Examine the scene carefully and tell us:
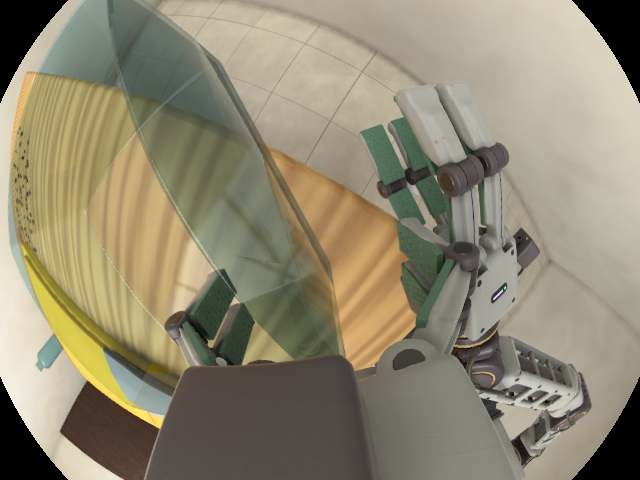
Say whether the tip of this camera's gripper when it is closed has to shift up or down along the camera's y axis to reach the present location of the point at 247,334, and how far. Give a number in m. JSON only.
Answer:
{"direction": "down", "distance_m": 0.040}

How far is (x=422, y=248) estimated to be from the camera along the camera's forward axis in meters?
0.091

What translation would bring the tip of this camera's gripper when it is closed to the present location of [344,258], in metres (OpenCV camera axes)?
(0.033, -0.002, 0.126)

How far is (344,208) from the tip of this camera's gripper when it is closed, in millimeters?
122

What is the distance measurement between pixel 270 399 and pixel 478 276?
0.129 m

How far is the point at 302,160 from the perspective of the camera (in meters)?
0.898

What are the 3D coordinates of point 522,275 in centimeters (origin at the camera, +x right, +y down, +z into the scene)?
(187.2, 32.8, 127.3)

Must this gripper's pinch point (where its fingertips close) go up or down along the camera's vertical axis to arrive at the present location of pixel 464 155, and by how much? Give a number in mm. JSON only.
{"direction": "up", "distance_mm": 66}

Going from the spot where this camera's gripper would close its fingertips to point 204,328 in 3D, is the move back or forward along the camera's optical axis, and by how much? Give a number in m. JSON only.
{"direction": "back", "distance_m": 0.043}

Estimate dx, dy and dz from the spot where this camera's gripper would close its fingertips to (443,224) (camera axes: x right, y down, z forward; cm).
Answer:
(10.7, -3.9, 2.4)

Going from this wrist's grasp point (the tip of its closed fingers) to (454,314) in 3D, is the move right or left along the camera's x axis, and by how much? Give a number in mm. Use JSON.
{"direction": "right", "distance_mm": 45}

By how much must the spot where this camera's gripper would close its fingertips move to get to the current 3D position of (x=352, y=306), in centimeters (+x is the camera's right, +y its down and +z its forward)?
(4.9, 7.1, 15.8)

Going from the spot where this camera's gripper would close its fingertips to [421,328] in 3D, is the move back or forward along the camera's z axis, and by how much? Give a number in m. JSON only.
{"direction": "back", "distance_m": 0.080}

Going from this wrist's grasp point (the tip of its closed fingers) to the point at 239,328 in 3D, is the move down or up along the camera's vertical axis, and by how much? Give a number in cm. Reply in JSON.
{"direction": "down", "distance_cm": 3.2}

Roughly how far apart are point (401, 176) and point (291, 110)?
859 mm

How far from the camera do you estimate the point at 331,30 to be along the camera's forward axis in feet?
2.089

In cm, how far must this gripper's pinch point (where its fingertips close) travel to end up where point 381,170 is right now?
9.4

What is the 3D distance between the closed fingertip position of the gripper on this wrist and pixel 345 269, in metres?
0.138

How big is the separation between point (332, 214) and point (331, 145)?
0.752 m

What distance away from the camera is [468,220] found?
0.288 feet
